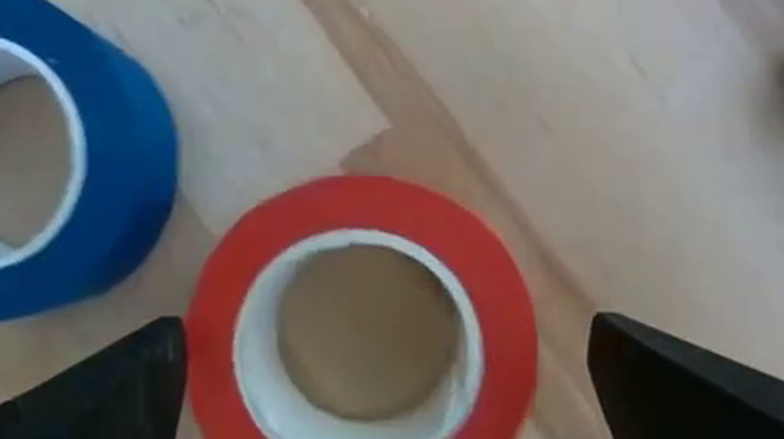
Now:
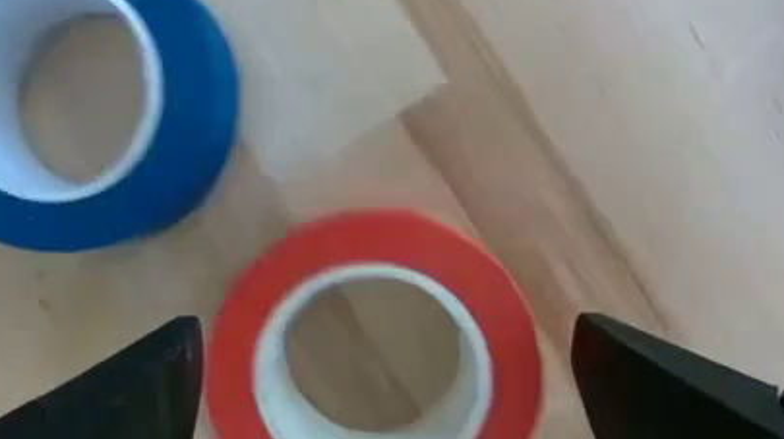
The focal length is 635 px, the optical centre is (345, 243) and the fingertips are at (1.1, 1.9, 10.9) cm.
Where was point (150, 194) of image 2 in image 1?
[79, 258]
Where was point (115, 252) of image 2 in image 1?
[58, 316]
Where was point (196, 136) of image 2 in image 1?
[127, 188]
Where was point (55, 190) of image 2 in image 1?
out of view
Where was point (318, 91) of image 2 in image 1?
[258, 141]
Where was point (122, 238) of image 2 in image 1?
[64, 302]
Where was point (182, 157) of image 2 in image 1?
[115, 211]
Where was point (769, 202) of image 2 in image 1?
[725, 229]
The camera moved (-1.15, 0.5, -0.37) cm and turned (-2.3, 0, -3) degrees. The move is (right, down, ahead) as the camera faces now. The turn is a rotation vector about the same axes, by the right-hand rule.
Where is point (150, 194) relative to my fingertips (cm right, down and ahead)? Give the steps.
Same point in image 1: (79, 258)
Lens distortion: small
With the camera's turn undone = (79, 258) rotated by (2.3, 0, 3) degrees = (79, 219)
Parallax in x = 79 - 150 = -71 px
Pixels from centre = 79 - 345 = -266 px
Depth = (focal length × move right - pixels from centre × move ahead) / parallax = (635 × (-1.15) - (-266) × (-0.37)) / (-71) = (-730.25 - 98.42) / (-71) = -828.67 / (-71) = 11.7 cm
Right of the camera = (x - centre x) × depth / focal length = (150 - 345) × 11.7 / 635 = -3.6 cm
Down from the camera = (y - centre y) × depth / focal length = (194 - 243) × 11.7 / 635 = -0.9 cm
Offset = (right, down, depth) - fingertips = (-3.6, -0.9, 11.7) - (1.1, 1.9, 10.9) = (-4.7, -2.8, 0.8) cm
Between the fingers? no
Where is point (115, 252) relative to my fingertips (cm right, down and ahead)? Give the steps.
Same point in image 1: (58, 316)
Lens distortion: small
With the camera's turn undone = (58, 316) rotated by (2.3, 0, 3) degrees = (56, 275)
Parallax in x = 56 - 115 = -59 px
Pixels from centre = 56 - 345 = -289 px
Depth = (focal length × move right - pixels from centre × move ahead) / parallax = (635 × (-1.15) - (-289) × (-0.37)) / (-59) = (-730.25 - 106.93) / (-59) = -837.18 / (-59) = 14.2 cm
Right of the camera = (x - centre x) × depth / focal length = (115 - 345) × 14.2 / 635 = -5.1 cm
Down from the camera = (y - centre y) × depth / focal length = (252 - 243) × 14.2 / 635 = 0.2 cm
Offset = (right, down, depth) - fingertips = (-5.1, 0.2, 14.2) - (1.1, 1.9, 10.9) = (-6.2, -1.7, 3.3) cm
Between the fingers? no
